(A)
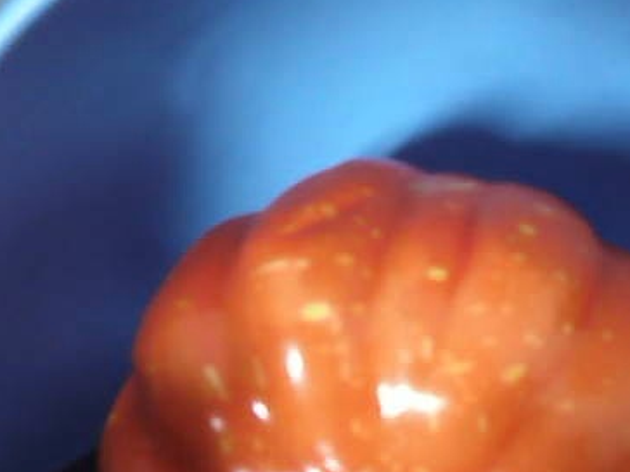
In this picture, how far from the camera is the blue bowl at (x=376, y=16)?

4.5 inches

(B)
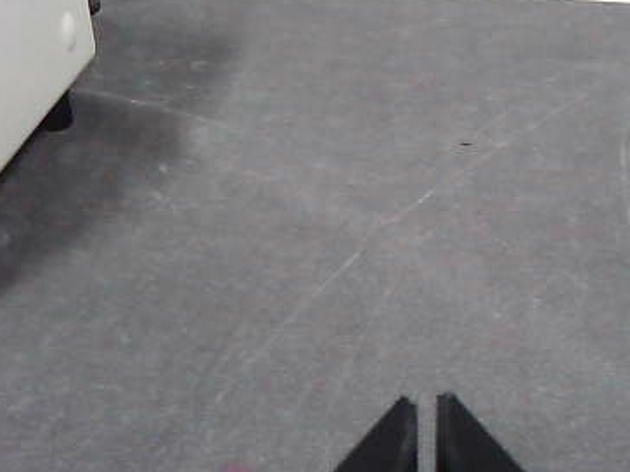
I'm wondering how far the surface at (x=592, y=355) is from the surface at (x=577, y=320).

0.8 inches

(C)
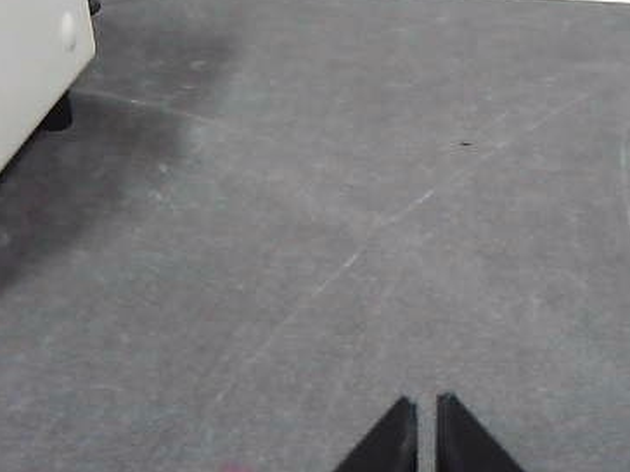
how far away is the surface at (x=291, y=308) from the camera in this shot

12.6 inches

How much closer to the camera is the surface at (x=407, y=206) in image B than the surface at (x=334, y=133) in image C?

2.5 inches

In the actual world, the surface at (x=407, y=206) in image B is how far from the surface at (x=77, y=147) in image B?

6.9 inches

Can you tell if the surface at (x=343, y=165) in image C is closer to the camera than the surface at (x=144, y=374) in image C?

nope

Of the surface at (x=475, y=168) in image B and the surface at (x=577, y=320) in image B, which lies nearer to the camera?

the surface at (x=577, y=320) in image B

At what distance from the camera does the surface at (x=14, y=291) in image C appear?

12.9 inches

